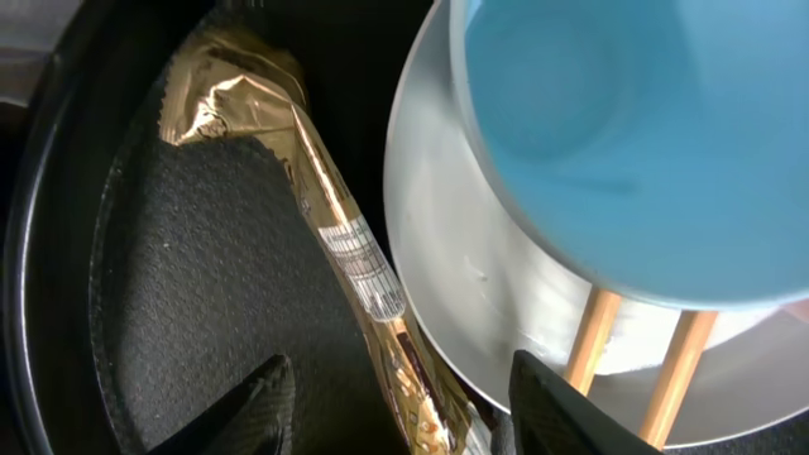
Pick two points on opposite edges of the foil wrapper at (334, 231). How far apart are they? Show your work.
Real span ≈ 15.3 cm
Opposite edges: (185, 44), (477, 412)
Span in the image = √((477 − 185)² + (412 − 44)²) = 470 px
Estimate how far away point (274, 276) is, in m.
0.15
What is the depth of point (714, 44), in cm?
12.6
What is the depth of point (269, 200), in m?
0.14
